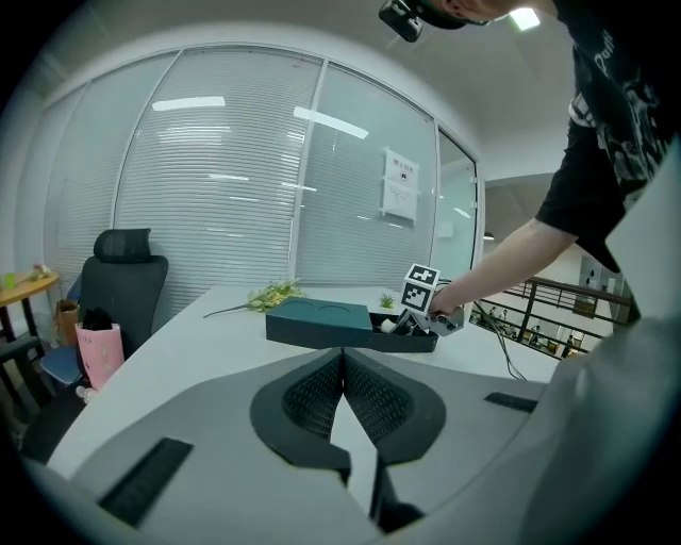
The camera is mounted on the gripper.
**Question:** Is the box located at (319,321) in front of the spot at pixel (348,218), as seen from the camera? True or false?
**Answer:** True

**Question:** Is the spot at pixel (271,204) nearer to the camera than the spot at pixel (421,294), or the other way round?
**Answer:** The spot at pixel (421,294)

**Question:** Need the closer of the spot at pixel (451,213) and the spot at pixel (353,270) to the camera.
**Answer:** The spot at pixel (353,270)

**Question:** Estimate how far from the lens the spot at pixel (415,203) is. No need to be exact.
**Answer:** Approx. 114 centimetres

